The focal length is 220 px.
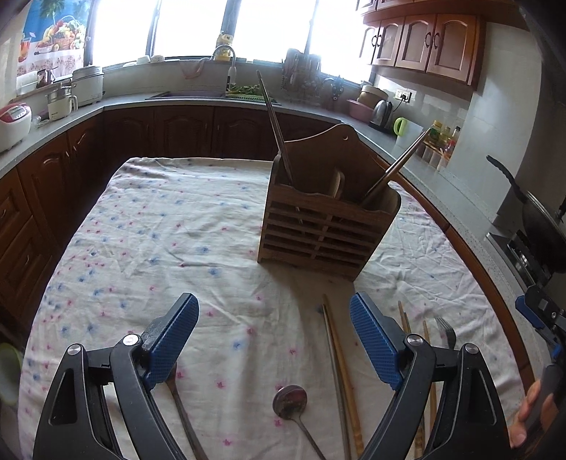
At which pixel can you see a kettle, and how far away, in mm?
(381, 110), 1217 mm

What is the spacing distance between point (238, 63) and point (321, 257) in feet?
5.43

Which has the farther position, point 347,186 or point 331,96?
point 331,96

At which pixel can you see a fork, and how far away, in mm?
[450, 335], 233 mm

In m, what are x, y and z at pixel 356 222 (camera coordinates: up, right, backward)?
(0.009, 0.083, -0.244)

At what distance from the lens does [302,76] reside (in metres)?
1.28

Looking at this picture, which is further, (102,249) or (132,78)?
(132,78)

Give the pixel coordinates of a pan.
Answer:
(537, 214)

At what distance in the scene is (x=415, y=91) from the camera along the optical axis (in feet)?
3.84

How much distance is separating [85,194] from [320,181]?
1293 mm

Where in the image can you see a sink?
(196, 95)

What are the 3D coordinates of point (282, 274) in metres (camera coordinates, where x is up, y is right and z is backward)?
(-0.057, -0.001, -0.287)

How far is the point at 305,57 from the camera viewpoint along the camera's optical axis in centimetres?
121.9

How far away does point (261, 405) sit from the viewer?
0.514 feet

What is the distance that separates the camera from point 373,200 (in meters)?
0.27

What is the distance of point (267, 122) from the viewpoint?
1145 mm

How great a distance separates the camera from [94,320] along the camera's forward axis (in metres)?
0.17

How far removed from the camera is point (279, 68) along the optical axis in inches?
53.54

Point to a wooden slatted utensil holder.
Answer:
[325,229]

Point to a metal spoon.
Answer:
(290, 397)

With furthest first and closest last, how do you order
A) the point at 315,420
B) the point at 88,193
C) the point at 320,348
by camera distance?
the point at 88,193 > the point at 320,348 > the point at 315,420

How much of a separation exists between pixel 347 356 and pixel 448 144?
1.23 m

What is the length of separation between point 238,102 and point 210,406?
123.5 cm
